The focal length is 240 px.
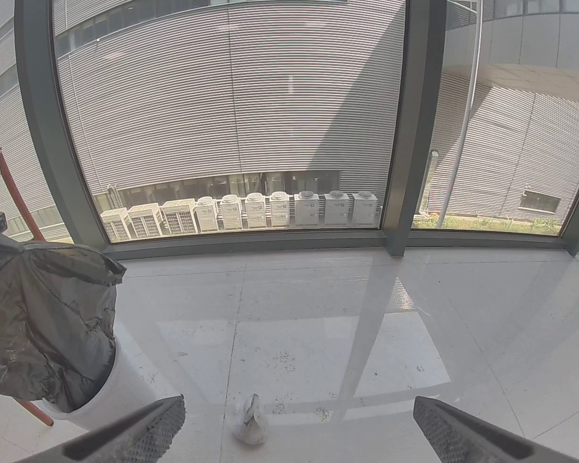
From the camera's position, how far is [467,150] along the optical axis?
94.5 cm

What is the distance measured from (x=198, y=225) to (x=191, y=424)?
2.765 feet

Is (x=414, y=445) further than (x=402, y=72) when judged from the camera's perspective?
No

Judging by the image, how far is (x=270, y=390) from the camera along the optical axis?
53.1 centimetres

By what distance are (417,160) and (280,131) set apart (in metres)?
0.52

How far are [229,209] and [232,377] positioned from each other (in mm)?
713

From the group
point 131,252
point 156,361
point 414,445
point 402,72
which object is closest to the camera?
point 414,445

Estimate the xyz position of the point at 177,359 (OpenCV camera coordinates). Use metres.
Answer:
(-0.336, 0.360, 0.609)

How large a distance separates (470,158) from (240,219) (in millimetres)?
1094

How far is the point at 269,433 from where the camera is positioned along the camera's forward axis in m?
0.43

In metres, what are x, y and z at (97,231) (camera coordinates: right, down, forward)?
(-0.929, -0.038, 1.013)

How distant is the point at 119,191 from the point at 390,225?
4.031 feet

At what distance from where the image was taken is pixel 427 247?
1.08 metres

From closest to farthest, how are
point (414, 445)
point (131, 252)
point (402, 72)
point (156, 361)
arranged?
point (414, 445) < point (156, 361) < point (402, 72) < point (131, 252)

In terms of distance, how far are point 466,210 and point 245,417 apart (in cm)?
131.0

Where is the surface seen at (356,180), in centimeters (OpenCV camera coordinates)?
(28.1, -22.3, 102.9)

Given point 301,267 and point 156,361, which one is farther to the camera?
point 301,267

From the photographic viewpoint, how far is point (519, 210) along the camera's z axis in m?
1.06

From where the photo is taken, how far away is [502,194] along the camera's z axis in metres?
1.03

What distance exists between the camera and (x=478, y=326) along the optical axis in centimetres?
65.5

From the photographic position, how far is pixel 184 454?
0.38 m

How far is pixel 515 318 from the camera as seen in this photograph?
66.2cm
